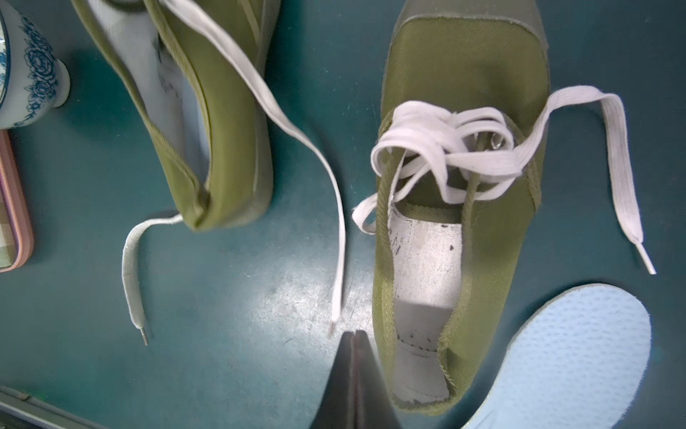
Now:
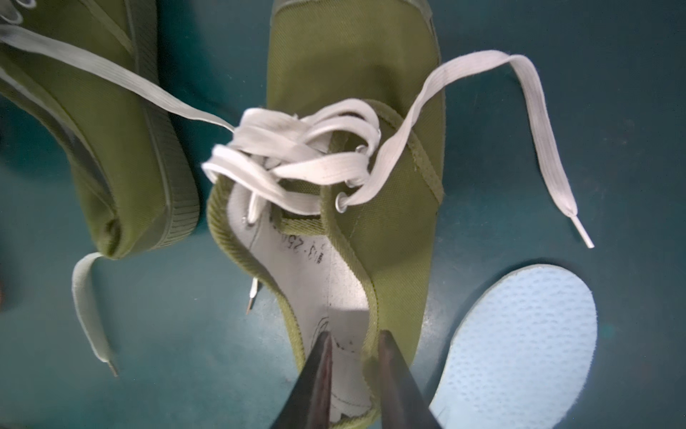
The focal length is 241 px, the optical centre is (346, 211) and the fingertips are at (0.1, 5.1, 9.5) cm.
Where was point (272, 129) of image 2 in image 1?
[440, 120]
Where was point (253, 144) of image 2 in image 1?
[428, 131]
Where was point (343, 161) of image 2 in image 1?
[509, 158]
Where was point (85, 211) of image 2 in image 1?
[170, 180]
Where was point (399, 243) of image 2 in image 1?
[497, 243]
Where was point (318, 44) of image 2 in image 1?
[444, 53]
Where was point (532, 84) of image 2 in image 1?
[617, 121]
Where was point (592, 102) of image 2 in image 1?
[668, 144]
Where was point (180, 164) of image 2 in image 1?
[265, 155]
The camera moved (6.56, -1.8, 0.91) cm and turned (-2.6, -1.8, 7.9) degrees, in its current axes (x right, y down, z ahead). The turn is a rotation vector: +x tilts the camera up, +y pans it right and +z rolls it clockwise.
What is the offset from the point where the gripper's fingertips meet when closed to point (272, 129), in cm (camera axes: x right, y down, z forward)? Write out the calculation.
Same point in image 1: (440, 120)
Lens distortion: small
With the camera's turn undone = (440, 120) rotated by (2.6, 1.8, -7.9) degrees = (436, 93)
Disparity in x = 436 - 272 = 164 px
Pixels from centre = 436 - 346 = 90 px
Depth = (focal length * move right - pixels from centre * move ahead) / disparity = (241 * 6.56 - 90 * 0.91) / 164 = (1580.96 - 81.9) / 164 = 1499.06 / 164 = 9.1 cm
Right of the camera ≈ -2.8 cm
Down from the camera ≈ -2.9 cm
From the fingertips = (right, down, depth) - fingertips = (-2.8, -2.9, 9.1) - (0.1, 5.1, 9.5) = (-2.9, -8.0, -0.4) cm
Between the fingers? no
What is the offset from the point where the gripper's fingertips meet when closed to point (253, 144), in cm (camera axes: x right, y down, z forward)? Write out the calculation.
Same point in image 1: (428, 131)
Lens distortion: small
With the camera's turn undone = (428, 131) rotated by (2.6, 1.8, -7.9) degrees = (425, 106)
Disparity in x = 425 - 253 = 172 px
Pixels from centre = 425 - 346 = 79 px
Depth = (focal length * move right - pixels from centre * move ahead) / disparity = (241 * 6.56 - 79 * 0.91) / 172 = (1580.96 - 71.89) / 172 = 1509.07 / 172 = 8.8 cm
Right of the camera = (x - centre x) * depth / focal length = (253 - 346) * 8.8 / 241 = -3.4 cm
Down from the camera = (y - centre y) * depth / focal length = (144 - 211) * 8.8 / 241 = -2.4 cm
From the fingertips = (right, down, depth) - fingertips = (-3.4, -2.4, 8.8) - (0.1, 5.1, 9.5) = (-3.5, -7.5, -0.7) cm
Between the fingers? no
